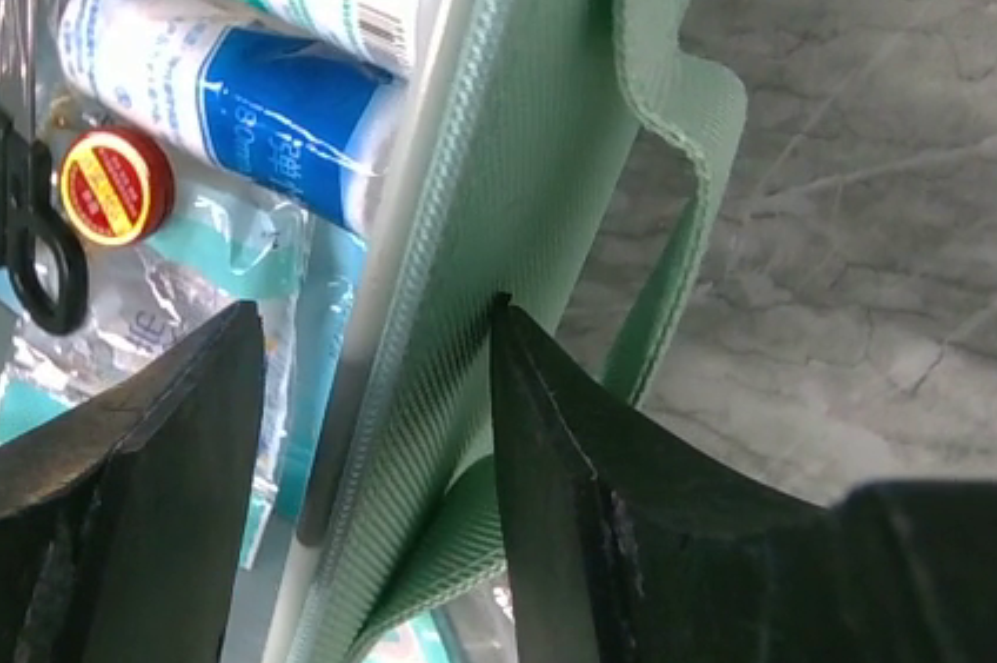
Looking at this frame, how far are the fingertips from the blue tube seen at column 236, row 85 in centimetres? 5.2 centimetres
